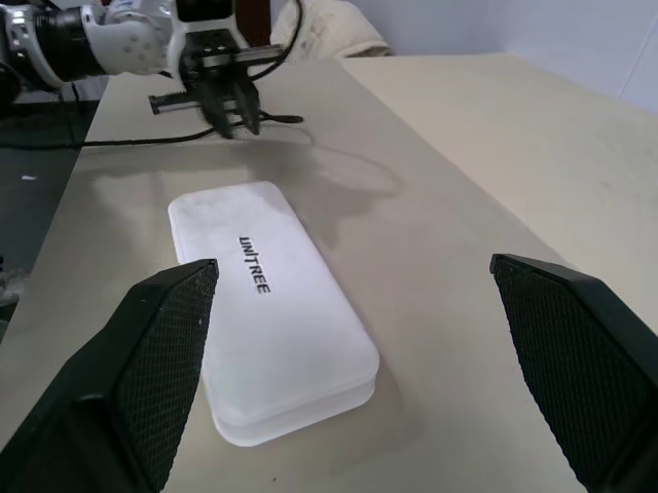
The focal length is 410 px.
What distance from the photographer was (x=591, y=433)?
6.6 cm

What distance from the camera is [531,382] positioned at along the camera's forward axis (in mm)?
83

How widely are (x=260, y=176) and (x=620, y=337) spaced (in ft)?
1.06

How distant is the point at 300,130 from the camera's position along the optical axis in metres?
0.43

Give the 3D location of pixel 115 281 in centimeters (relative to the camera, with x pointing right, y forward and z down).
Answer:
(-12.7, 24.5, 2.2)

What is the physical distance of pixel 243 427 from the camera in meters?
0.17

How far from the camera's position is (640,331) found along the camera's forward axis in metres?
0.07

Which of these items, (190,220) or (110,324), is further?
(190,220)

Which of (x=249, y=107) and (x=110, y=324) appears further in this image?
(x=249, y=107)

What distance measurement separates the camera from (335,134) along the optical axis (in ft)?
1.42

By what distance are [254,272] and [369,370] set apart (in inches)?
3.60

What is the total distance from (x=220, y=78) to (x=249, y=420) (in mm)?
233

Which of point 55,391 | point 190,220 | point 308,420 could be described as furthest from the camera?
point 190,220

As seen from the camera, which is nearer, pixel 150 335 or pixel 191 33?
pixel 150 335

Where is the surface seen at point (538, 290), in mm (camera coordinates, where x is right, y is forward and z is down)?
(44, 82, 9)

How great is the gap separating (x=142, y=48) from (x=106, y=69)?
4.2cm

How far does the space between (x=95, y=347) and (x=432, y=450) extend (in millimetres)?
160

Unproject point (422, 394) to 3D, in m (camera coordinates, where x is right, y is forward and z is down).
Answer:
(0.048, 0.198, 0.073)

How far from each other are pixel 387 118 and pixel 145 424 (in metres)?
0.45

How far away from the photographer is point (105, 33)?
0.32 meters

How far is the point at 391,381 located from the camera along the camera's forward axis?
20.7 centimetres

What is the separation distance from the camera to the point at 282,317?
0.695 ft

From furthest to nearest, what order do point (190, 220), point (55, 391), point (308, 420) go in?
point (190, 220)
point (308, 420)
point (55, 391)
